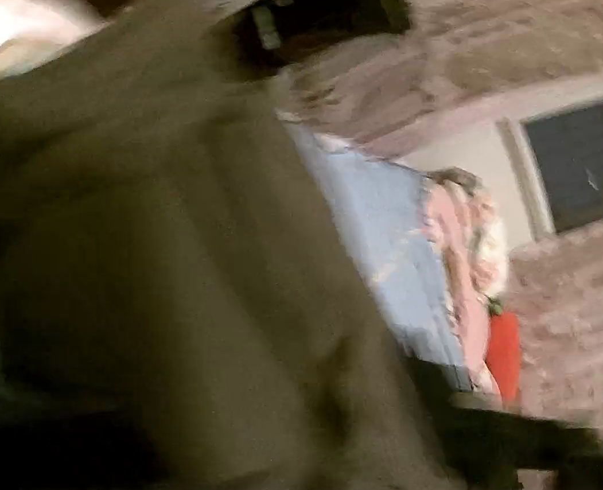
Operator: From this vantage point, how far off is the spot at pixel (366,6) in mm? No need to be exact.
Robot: From the look of it, the spot at pixel (366,6) is 1154 millimetres from the camera.
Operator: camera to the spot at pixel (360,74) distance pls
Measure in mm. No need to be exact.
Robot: From the look of it, the spot at pixel (360,74) is 1347 millimetres from the camera.
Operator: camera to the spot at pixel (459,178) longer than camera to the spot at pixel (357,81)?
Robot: no
